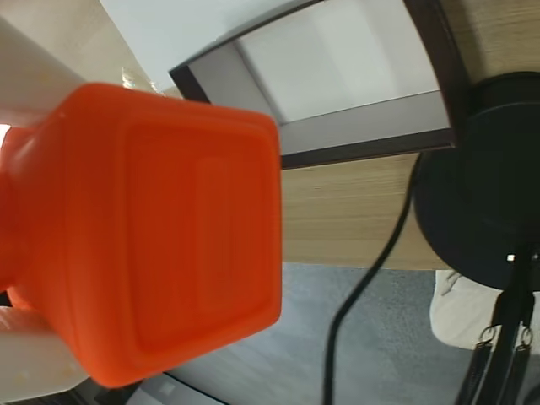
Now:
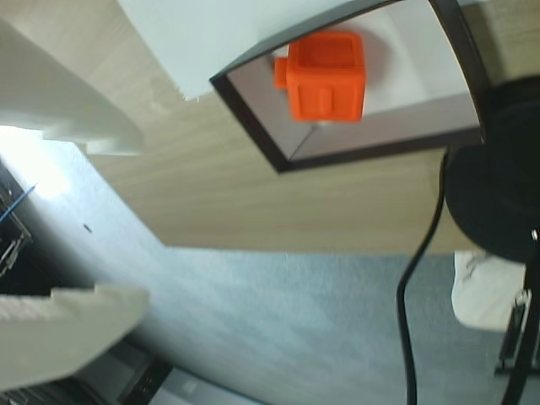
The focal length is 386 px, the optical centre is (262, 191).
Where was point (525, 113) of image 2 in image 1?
[505, 113]
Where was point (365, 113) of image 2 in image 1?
[334, 110]
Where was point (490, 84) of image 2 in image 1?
[469, 82]
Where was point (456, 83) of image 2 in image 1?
[431, 80]
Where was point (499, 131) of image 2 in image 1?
[476, 132]
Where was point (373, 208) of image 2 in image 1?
[341, 213]
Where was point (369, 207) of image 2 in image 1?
[338, 211]
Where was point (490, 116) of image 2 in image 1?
[466, 115]
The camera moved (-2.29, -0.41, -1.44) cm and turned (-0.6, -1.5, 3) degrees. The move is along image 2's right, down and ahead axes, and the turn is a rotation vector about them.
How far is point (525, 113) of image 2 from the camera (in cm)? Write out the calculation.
Match in image 1: (505, 113)
Lens distortion: too large to triangulate
Estimated depth ≈ 17.3 cm
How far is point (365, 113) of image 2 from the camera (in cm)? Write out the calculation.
Match in image 1: (334, 110)
Lens distortion: too large to triangulate
Estimated depth ≈ 26.0 cm
